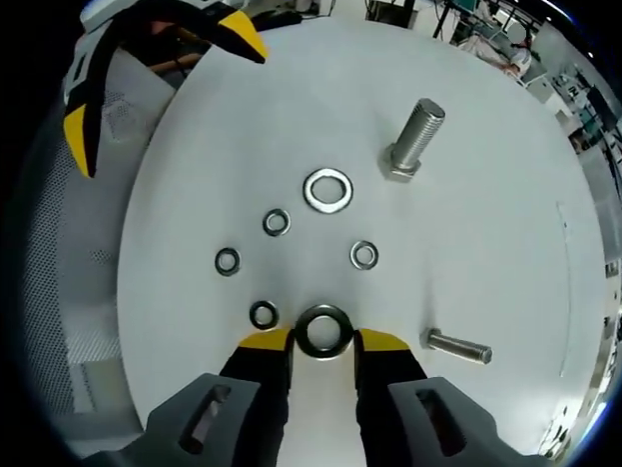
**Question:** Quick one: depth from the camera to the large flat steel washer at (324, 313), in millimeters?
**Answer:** About 122 mm.

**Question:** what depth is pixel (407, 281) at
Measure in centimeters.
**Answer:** About 12.8 cm from the camera.

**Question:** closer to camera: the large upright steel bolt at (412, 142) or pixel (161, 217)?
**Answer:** That would be the large upright steel bolt at (412, 142).

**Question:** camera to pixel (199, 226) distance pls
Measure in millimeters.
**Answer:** Its depth is about 138 mm.

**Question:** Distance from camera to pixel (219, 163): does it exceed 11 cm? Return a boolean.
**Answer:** True

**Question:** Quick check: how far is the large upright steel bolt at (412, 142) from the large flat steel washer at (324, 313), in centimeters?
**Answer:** It comes to 11.9 cm.

